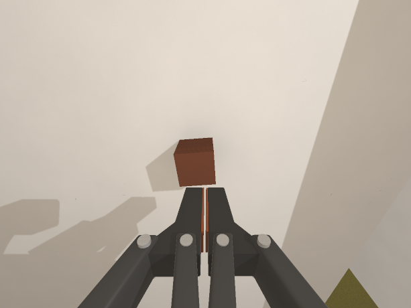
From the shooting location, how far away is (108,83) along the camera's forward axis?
113 mm

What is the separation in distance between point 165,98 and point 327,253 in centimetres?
26.9

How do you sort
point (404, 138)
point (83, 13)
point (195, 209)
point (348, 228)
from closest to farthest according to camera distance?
point (195, 209)
point (83, 13)
point (404, 138)
point (348, 228)

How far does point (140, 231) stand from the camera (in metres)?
0.181

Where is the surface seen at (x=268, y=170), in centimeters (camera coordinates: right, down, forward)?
(5.9, 1.5, 14.4)

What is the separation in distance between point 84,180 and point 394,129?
27.5cm

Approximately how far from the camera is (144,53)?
0.105 m

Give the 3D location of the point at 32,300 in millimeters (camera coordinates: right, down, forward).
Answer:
(-271, 230, 251)

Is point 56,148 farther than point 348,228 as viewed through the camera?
No

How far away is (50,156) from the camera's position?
0.139 meters

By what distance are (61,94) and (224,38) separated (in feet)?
0.398

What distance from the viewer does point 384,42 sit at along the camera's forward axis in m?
0.100

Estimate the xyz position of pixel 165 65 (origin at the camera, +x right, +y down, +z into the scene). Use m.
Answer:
(-0.027, -0.060, 0.107)

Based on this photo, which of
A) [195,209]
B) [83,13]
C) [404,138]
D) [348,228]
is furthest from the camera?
[348,228]

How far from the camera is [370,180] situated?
0.149 meters

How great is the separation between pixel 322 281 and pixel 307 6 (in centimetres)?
33.3

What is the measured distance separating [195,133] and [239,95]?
0.045 m

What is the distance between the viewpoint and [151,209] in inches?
6.53

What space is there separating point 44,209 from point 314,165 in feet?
0.890

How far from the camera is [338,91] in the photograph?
11.4cm

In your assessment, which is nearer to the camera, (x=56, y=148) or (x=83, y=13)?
(x=83, y=13)

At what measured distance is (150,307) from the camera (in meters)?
0.265
